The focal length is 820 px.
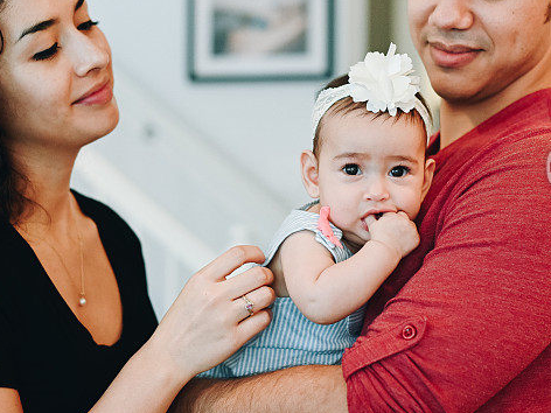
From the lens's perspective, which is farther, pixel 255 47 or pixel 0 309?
pixel 255 47

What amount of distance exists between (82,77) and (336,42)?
2.72m

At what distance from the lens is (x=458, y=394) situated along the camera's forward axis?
1046 mm

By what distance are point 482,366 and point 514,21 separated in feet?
1.82

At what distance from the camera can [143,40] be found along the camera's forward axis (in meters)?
4.33

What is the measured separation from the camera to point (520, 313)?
105cm

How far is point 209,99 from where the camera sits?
14.0 ft

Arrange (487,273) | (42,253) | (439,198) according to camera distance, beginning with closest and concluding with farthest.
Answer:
(487,273)
(439,198)
(42,253)

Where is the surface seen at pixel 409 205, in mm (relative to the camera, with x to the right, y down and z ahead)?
(209, -1, 1278)

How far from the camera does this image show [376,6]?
4999 mm

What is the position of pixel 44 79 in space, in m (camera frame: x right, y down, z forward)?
(-0.39, -0.22, 1.42)

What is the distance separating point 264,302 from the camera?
1315mm

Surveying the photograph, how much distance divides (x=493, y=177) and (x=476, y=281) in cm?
16

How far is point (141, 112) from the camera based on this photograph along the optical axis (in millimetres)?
4230

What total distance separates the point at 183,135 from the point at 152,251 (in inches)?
24.0

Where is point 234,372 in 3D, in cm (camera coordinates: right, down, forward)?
(-7, 27, 138)

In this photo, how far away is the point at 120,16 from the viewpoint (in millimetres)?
4336

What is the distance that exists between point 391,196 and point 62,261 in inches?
24.9

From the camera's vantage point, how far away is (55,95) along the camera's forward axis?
143cm

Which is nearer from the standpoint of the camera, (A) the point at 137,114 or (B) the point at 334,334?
(B) the point at 334,334

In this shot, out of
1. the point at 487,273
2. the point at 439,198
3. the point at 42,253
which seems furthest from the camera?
the point at 42,253

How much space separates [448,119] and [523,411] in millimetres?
547
